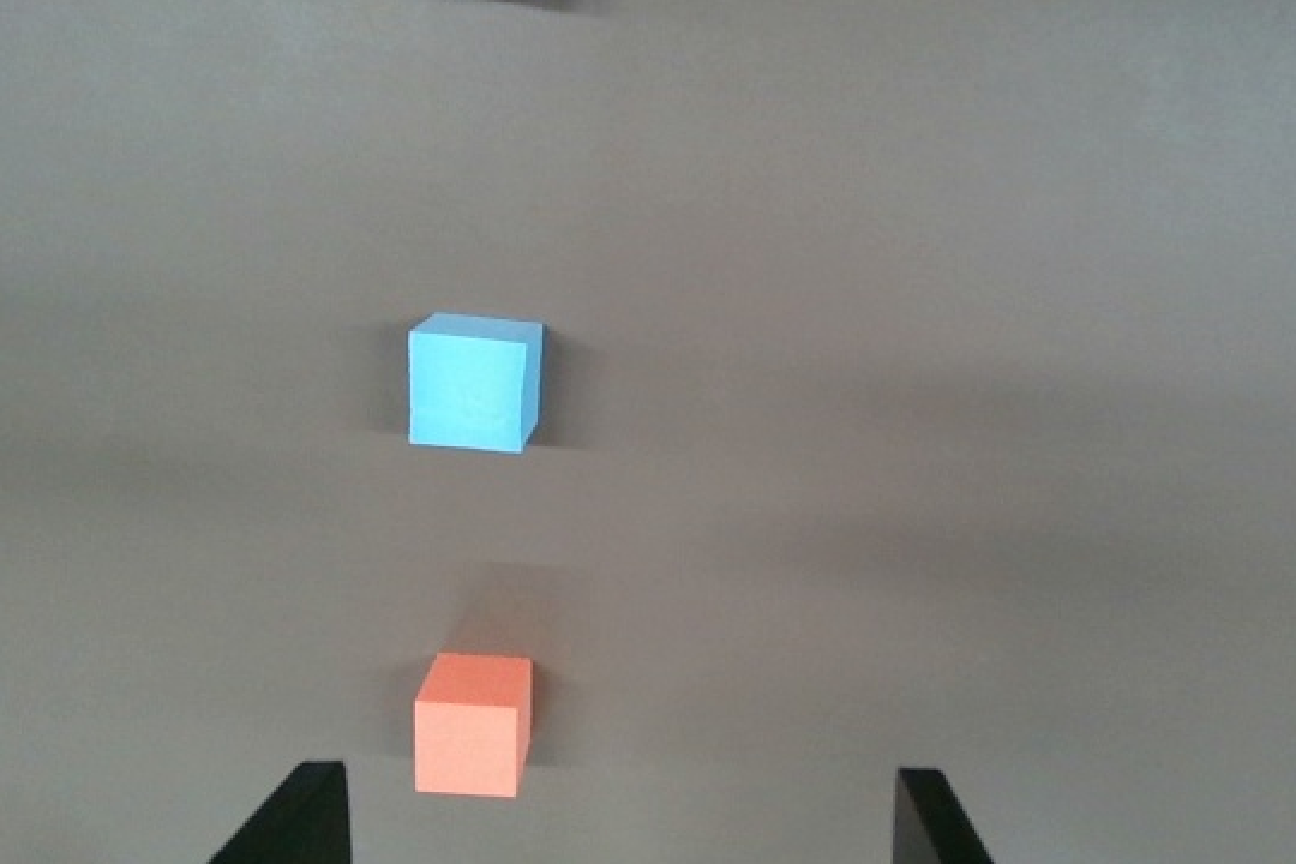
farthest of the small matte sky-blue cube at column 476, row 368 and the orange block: orange block
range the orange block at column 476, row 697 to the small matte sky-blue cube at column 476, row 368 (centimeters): 20.8
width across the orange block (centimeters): 6.9
